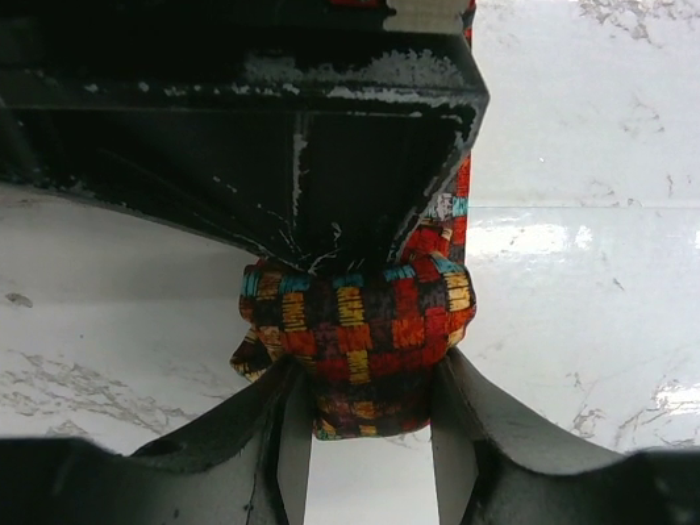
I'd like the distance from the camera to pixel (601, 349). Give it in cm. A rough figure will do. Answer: I'd say 18 cm.
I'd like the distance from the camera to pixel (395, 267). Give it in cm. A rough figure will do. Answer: I'd say 12 cm.
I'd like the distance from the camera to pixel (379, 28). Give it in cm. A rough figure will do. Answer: I'd say 7 cm.
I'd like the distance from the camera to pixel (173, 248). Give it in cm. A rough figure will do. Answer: I'd say 16 cm.
